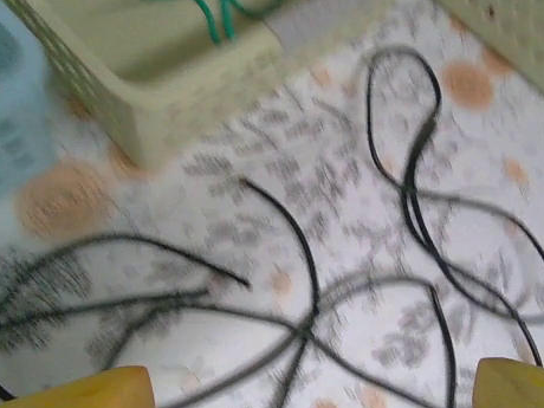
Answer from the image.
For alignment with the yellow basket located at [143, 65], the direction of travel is left.
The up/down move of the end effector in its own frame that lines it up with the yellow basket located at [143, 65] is 3.8 centimeters up.
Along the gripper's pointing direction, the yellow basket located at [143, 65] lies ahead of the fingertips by 18.7 centimeters.
